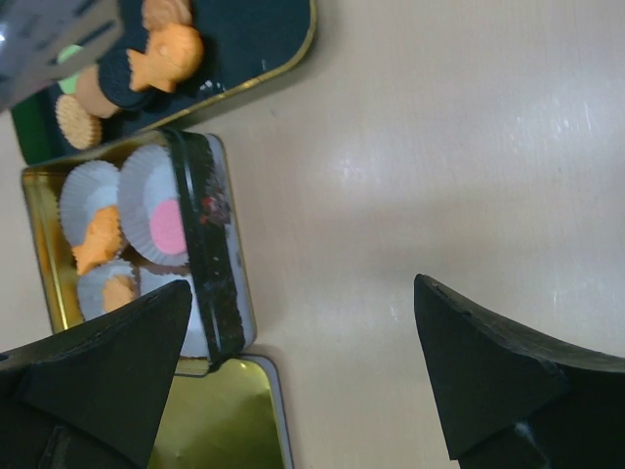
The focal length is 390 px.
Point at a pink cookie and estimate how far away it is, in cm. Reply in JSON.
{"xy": [166, 222], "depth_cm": 30.6}
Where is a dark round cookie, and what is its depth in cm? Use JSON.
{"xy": [113, 77], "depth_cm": 29.5}
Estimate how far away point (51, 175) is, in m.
0.331
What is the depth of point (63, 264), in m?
0.340
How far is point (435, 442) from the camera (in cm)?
25.4
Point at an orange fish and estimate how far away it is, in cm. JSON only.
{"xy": [172, 58], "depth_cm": 27.3}
